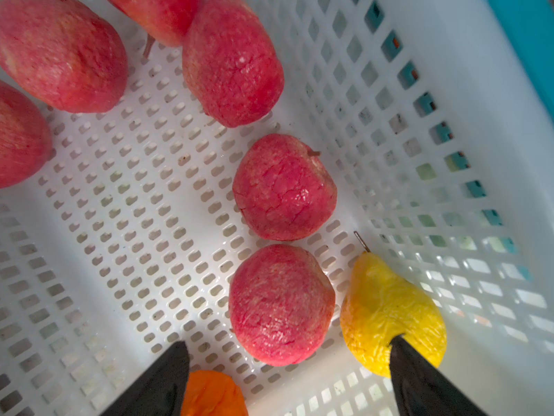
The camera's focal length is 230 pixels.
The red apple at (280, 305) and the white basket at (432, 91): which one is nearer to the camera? The white basket
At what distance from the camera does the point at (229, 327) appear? 17.2 cm
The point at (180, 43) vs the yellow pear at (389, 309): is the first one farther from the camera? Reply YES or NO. YES
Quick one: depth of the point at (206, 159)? 16.9 cm
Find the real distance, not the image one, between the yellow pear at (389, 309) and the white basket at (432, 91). 9.4 cm
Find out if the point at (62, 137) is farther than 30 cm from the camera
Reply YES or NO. NO
